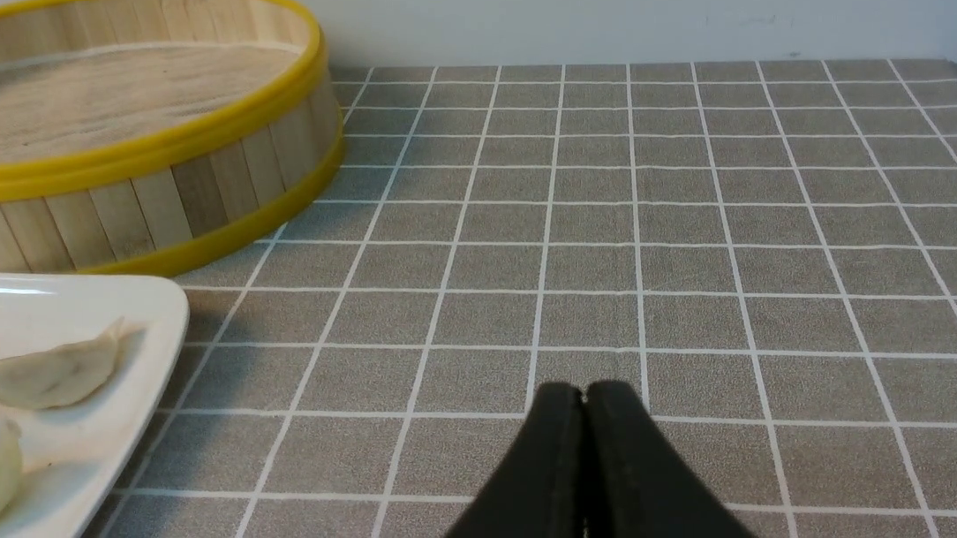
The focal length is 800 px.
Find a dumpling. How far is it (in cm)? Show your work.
Location: (52, 375)
Edge pixels: (48, 351), (62, 405)
Apparent size = √((62 − 48)² + (405 − 351)²) = 56 px
Real size ≈ 2.1 cm
Distance = focal length × real size / apparent size = 800 × 2.1 / 56 = 30.0 cm
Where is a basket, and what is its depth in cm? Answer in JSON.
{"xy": [153, 177], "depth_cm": 35.0}
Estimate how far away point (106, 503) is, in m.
0.284
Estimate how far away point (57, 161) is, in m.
0.336
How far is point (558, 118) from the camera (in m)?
0.508
